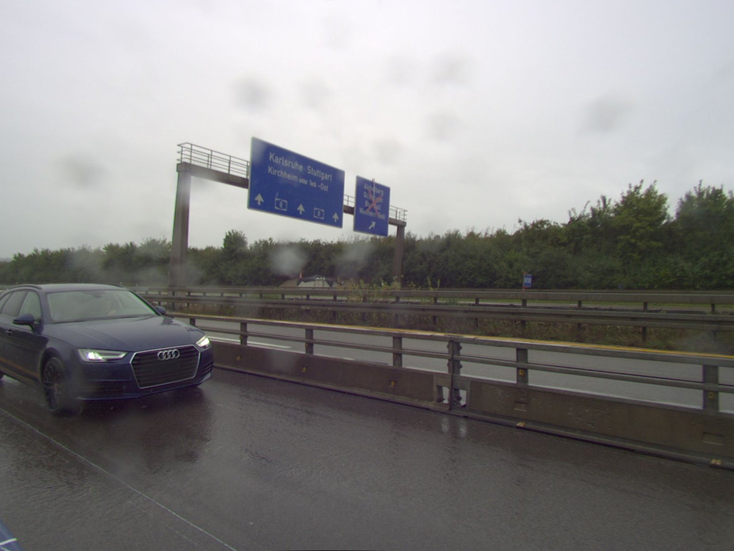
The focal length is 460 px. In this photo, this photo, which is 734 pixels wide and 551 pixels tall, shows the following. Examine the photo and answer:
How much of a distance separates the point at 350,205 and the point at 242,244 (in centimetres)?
3326

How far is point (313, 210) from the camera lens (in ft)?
104

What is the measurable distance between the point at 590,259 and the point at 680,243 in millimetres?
5525

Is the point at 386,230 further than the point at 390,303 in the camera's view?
Yes

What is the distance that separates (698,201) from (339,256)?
3059cm

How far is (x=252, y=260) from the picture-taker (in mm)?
58385

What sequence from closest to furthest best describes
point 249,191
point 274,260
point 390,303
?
point 390,303 < point 249,191 < point 274,260

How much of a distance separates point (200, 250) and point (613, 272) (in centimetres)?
5719

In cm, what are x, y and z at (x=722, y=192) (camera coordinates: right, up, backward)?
(2296, 525, -3157)

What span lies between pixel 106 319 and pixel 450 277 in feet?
120

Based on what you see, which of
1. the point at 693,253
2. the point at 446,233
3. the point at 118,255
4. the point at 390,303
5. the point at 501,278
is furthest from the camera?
the point at 118,255

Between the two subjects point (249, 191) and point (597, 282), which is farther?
point (597, 282)

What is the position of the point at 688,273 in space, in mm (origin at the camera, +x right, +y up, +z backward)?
(20544, 124, -31098)

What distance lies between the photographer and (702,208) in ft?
103

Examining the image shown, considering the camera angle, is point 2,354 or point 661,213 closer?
point 2,354

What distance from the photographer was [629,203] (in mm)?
34527

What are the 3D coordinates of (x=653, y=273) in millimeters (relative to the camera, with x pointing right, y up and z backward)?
(19126, 122, -32297)

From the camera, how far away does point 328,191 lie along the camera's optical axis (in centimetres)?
3302

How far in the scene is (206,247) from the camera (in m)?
72.9

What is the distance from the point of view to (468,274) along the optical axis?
130 ft

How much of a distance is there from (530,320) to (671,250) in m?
27.3

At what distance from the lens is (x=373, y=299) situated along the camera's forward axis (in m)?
14.8

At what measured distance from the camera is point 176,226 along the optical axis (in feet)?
78.7
